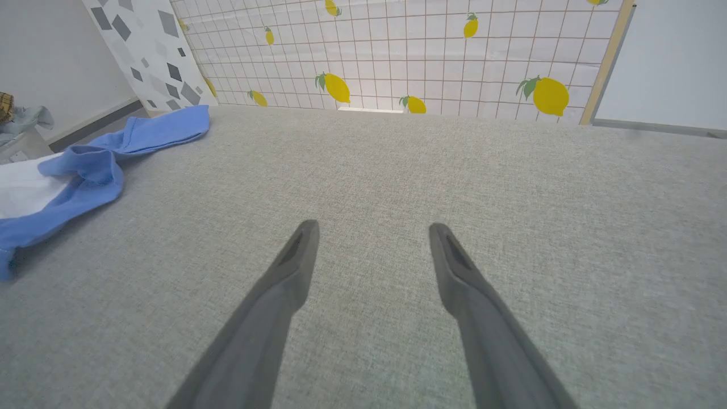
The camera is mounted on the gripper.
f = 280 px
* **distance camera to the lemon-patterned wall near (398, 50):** 74.6 cm
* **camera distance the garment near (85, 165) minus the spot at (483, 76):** -46.4 cm
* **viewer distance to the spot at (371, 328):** 12.7 cm
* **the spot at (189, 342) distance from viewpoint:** 13.3 cm
